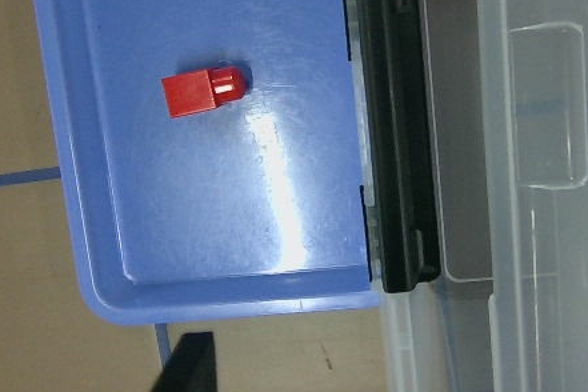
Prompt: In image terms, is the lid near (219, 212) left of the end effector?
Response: Yes.

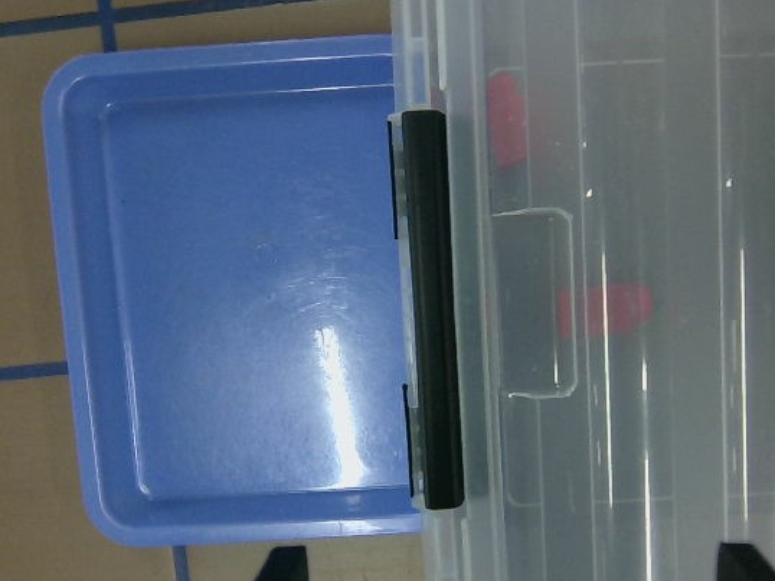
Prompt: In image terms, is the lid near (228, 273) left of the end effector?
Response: Yes.

